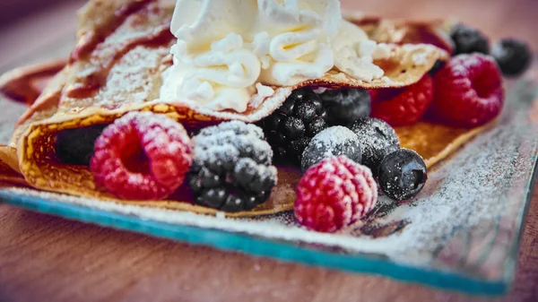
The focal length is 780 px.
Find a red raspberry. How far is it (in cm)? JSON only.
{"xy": [142, 157], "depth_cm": 17.9}
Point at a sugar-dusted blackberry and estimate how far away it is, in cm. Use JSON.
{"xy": [231, 167], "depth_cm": 17.0}
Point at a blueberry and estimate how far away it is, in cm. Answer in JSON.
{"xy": [332, 146], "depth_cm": 18.4}
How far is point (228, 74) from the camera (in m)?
0.186
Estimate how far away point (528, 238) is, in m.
0.179
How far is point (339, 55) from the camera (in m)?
0.204
